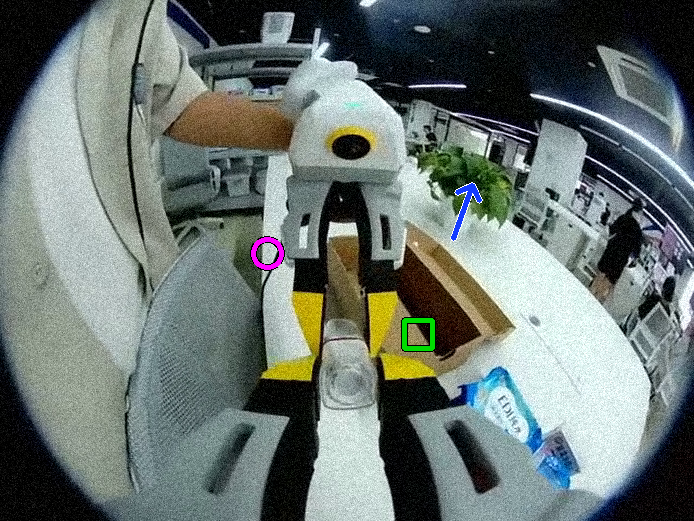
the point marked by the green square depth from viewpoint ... 15 inches
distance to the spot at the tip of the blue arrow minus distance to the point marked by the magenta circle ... 4 inches
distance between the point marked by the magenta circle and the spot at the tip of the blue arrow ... 25 inches
